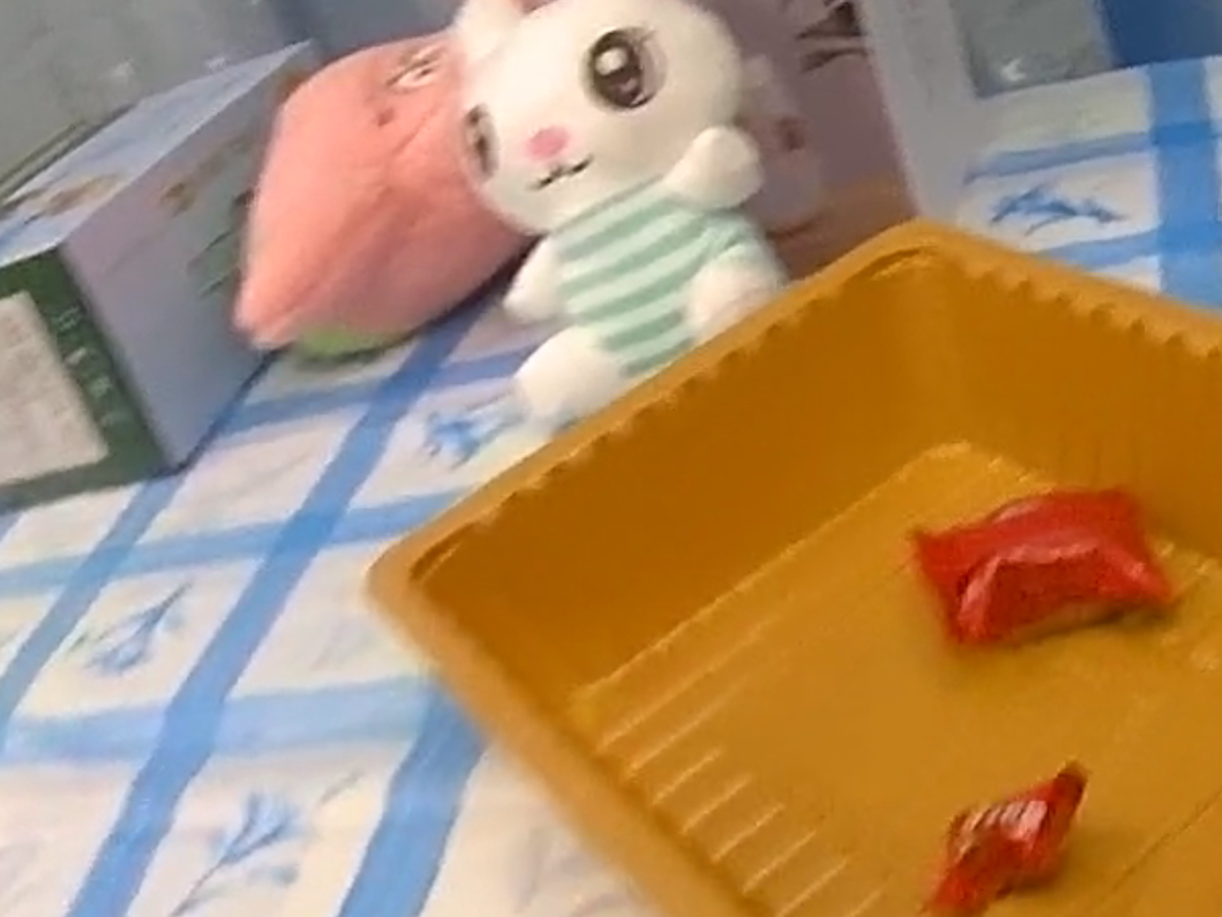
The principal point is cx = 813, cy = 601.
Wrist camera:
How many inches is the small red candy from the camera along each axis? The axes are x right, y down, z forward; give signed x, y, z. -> (1.6, 2.0, 13.7)
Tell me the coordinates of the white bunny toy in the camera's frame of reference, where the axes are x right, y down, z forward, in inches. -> (-3.0, -6.6, 20.8)
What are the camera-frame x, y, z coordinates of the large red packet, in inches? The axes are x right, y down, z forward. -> (2.2, -0.4, 16.0)
